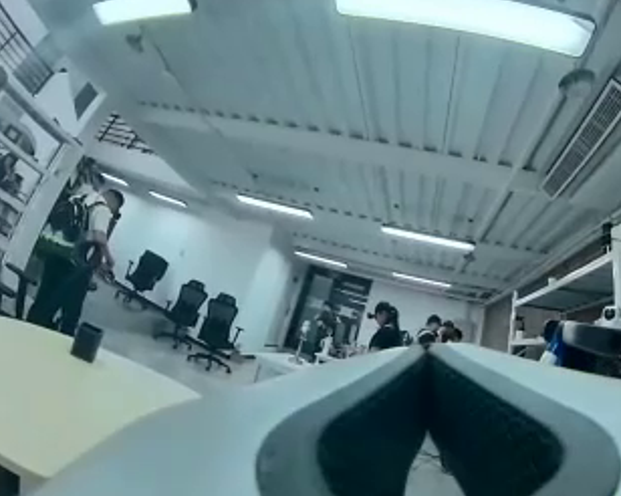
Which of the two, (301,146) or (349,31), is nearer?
(349,31)

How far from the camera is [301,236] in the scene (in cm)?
583.0

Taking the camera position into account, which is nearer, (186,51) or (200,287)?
(186,51)

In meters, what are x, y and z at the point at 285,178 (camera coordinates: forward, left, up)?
(4.305, 0.372, 0.955)

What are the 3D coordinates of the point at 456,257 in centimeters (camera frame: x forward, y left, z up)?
(443.9, -225.8, -20.0)

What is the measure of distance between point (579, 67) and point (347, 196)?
10.577ft

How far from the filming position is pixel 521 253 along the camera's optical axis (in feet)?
11.952

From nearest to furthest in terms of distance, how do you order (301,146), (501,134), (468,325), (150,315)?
(501,134)
(301,146)
(468,325)
(150,315)

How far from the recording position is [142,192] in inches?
252.79

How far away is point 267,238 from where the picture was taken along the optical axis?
5.566 meters

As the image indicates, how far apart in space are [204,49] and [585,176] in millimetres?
3348

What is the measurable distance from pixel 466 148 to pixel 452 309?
353.2 centimetres

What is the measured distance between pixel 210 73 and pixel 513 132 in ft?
9.063

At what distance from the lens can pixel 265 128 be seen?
3.140 m

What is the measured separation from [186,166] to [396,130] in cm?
373.8

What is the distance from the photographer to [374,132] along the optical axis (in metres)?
2.592

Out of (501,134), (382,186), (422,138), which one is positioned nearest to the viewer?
(501,134)

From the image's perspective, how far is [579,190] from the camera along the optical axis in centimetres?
169.6

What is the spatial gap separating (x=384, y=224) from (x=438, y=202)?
758 mm

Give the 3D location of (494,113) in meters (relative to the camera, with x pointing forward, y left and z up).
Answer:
(1.773, -1.294, 0.968)

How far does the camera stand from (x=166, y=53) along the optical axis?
8.682 feet

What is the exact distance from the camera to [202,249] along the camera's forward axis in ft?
19.370

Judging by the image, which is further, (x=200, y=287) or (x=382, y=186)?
(x=200, y=287)
